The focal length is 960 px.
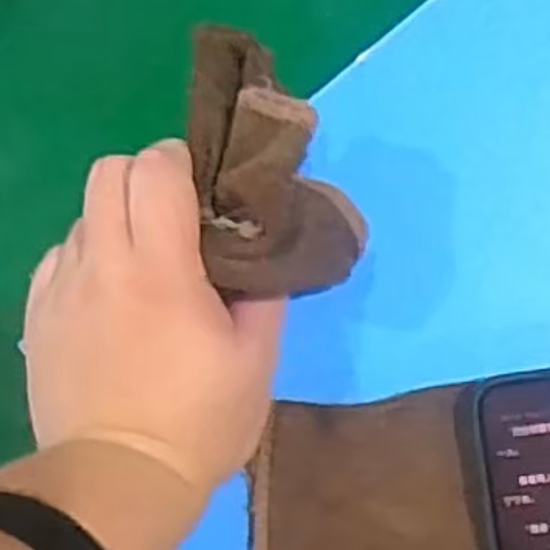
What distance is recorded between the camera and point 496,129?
1.226 feet

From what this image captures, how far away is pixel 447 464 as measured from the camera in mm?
361

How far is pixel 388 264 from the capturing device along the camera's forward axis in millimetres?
379

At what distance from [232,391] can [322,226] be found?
0.223 feet

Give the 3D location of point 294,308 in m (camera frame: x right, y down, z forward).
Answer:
(0.008, 0.013, 0.376)

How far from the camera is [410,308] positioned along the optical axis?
0.377 m

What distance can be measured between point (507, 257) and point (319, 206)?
8.1cm

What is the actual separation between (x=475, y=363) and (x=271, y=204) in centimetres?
10.6

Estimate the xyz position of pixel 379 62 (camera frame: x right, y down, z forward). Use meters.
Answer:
(0.041, -0.083, 0.380)

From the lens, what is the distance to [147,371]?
0.334m

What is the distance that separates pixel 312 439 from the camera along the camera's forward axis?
0.366 meters

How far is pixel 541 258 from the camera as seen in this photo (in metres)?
0.371

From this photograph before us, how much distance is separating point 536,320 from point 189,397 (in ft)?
0.455

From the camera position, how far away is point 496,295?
1.226 ft

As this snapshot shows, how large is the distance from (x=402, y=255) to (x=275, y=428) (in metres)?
0.084

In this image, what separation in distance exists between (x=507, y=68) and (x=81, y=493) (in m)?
0.224

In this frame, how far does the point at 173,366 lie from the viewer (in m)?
0.337

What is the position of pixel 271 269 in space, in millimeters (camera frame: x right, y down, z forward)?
(-1, -2, 343)
